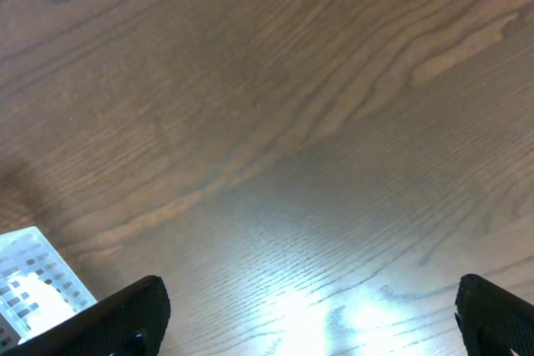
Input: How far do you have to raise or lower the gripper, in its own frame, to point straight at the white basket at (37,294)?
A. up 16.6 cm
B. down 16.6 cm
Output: B
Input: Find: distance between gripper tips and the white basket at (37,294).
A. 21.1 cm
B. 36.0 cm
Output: B
